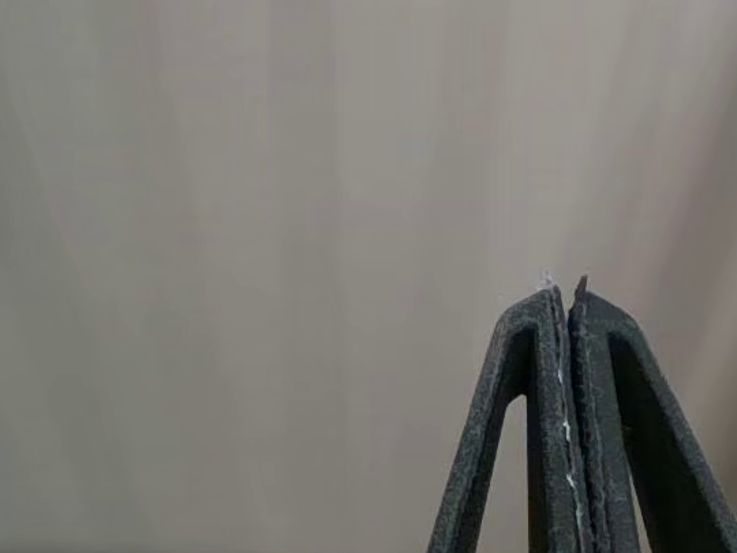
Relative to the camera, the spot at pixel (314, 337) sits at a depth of 793mm.
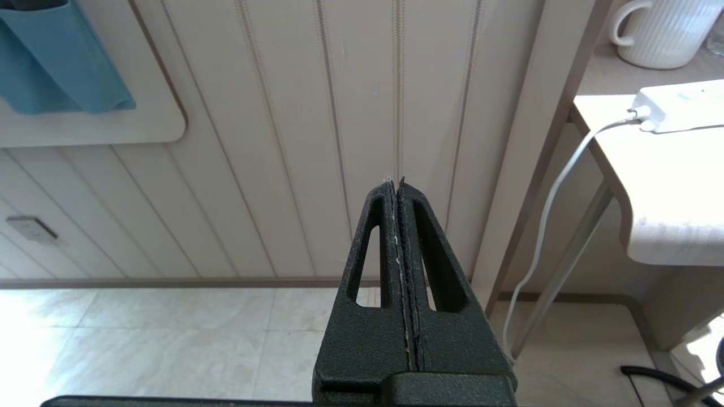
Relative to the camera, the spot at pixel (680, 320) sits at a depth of 851mm.
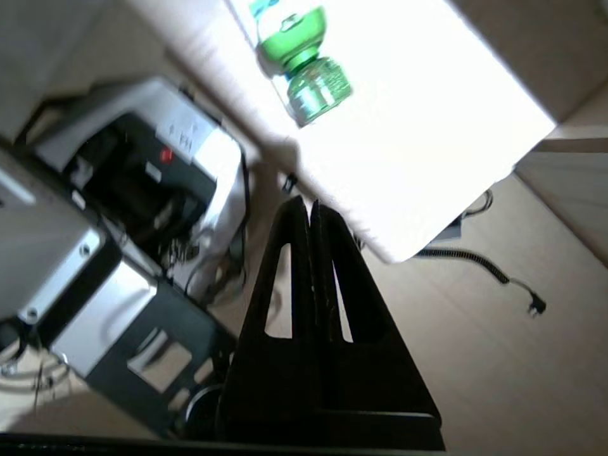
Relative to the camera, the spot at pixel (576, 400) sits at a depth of 1300mm.
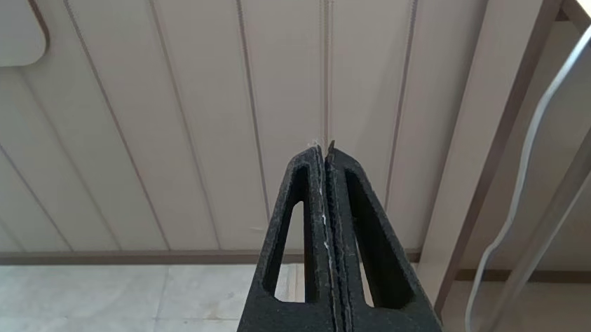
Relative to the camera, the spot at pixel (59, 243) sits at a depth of 945mm.
